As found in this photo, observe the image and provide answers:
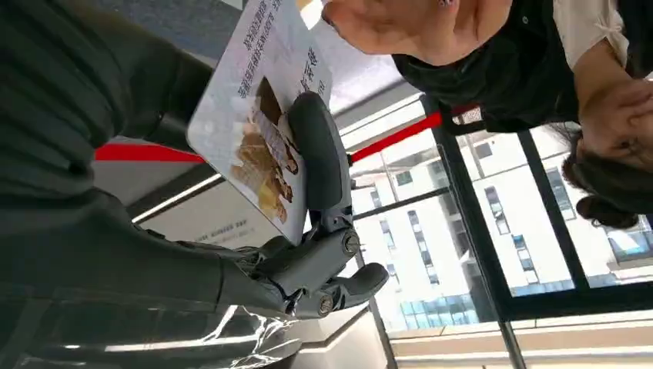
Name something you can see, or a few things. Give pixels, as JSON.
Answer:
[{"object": "card", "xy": [257, 114]}]

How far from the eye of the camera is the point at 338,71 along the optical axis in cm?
257.6
